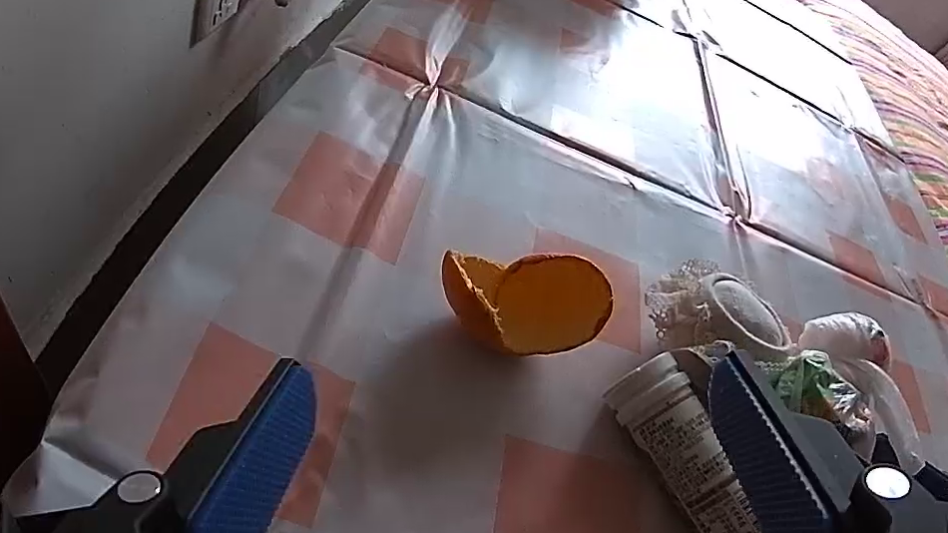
(1) To stack the orange peel on top of the white bottle at pixel (689, 465), which way across the picture must the orange peel be moved, left or right?
Solution: right
(2) If the image were flipped left-to-right, on which side of the white bottle at pixel (689, 465) would the orange peel be, left or right?
Solution: right
